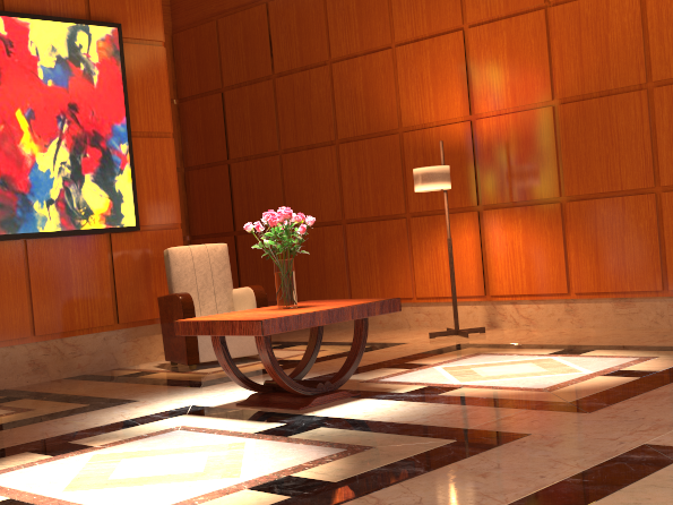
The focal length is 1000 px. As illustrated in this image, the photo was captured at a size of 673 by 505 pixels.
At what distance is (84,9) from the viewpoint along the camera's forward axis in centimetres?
811

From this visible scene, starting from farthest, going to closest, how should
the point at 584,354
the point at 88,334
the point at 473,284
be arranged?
the point at 473,284 > the point at 88,334 > the point at 584,354

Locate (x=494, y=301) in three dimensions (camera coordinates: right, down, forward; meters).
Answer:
(1.40, 0.44, 9.05)

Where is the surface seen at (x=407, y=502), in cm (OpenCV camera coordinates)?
(24, 86, 346)

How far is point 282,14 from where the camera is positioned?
10439mm

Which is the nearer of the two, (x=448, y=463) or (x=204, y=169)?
(x=448, y=463)

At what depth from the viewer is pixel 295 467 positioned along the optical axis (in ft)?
13.5

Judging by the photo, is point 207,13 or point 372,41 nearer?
point 372,41

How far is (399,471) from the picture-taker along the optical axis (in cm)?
391

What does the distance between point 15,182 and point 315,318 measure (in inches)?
126

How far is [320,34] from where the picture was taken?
10110mm

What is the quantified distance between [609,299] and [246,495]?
5302mm

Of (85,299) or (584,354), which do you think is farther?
(85,299)

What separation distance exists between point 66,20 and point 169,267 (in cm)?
214

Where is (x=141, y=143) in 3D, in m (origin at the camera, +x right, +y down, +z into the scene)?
(-1.66, -0.93, 8.48)

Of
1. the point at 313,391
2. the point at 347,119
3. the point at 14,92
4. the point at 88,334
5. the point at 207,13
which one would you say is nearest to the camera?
the point at 313,391

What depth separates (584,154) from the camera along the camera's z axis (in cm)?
834

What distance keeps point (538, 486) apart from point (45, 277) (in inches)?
202

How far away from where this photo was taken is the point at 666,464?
3738 mm

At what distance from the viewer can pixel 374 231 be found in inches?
387

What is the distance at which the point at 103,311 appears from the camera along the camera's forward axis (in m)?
8.08

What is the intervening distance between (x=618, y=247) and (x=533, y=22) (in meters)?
2.00

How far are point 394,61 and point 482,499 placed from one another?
6.66 meters
